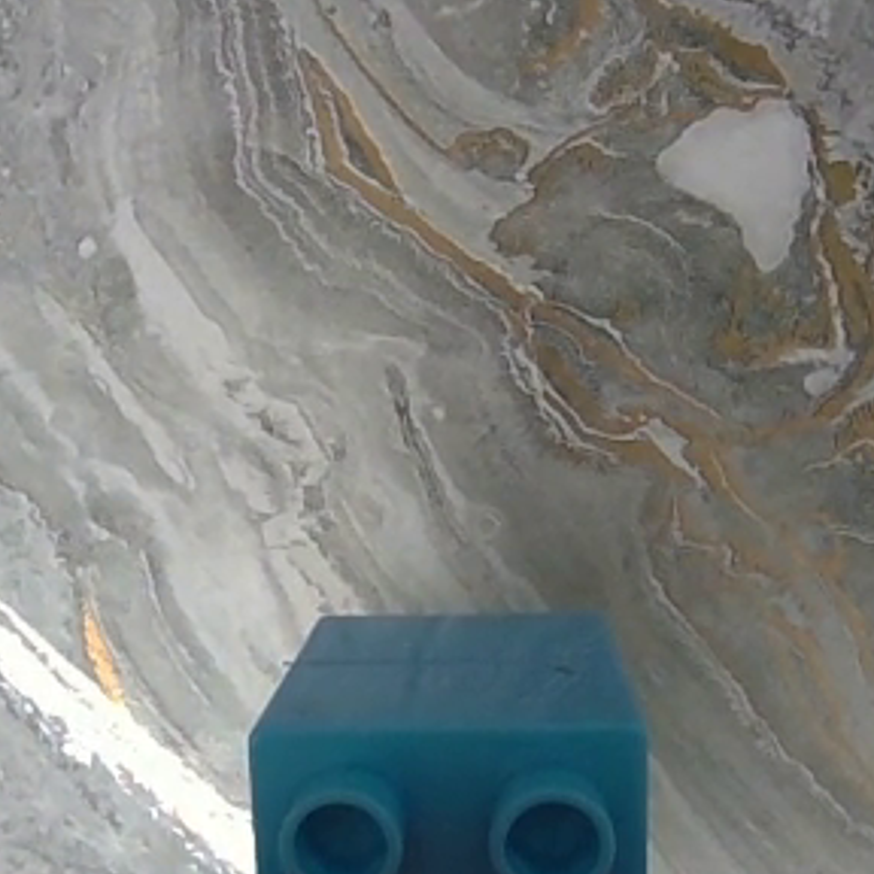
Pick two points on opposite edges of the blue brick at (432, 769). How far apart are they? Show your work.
Real size ≈ 3.0 cm
Opposite edges: (253, 769), (644, 769)
Apparent size = 644 − 253 = 391 px
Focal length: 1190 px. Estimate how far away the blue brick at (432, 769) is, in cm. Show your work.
Depth = focal length × real size / apparent size = 1190 × 3.0 / 391 = 9.1 cm
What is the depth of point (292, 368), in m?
0.164
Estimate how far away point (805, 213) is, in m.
0.157
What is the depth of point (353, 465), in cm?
16.6
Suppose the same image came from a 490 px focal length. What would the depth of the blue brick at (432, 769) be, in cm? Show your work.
Depth = focal length × real size / apparent size = 490 × 3.0 / 391 = 3.8 cm
